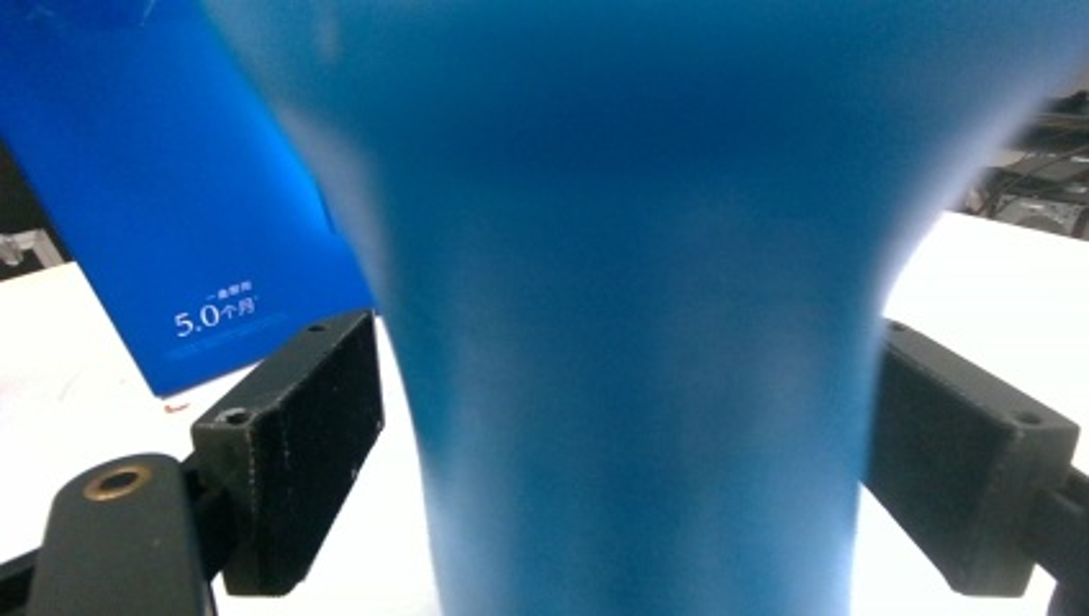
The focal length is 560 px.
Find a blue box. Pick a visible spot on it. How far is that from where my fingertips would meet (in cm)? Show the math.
Where the fingertips would meet: pixel (587, 340), depth: about 11.2 cm
Blue box: pixel (175, 186), depth: about 21.2 cm
Forward = object depth - fingertip depth = 21.2 - 11.2 = 10.0 cm
Right of the fingertips: about -15.0 cm
Down from the fingertips: about -5.3 cm
Straight-line distance = sqrt(forward^2 + right^2 + down^2) = sqrt(10.0^2 + (-15.0)^2 + (-5.3)^2) = 18.8 cm
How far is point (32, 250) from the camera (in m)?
1.373
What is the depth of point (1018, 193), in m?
1.239
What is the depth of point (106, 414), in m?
0.236
